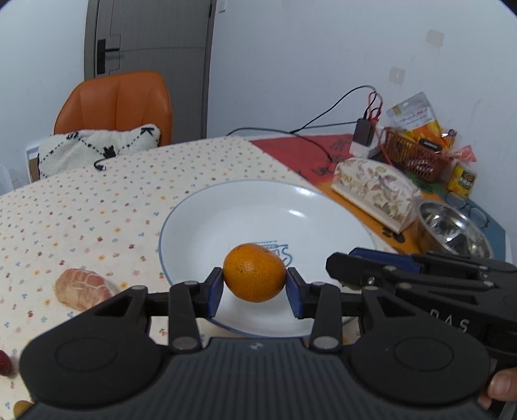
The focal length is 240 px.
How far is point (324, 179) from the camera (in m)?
0.425
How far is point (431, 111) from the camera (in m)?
0.496
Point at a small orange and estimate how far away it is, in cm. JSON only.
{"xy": [254, 273], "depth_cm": 13.4}
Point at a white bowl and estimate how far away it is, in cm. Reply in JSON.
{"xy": [293, 220], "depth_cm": 28.5}
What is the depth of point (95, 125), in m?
0.700
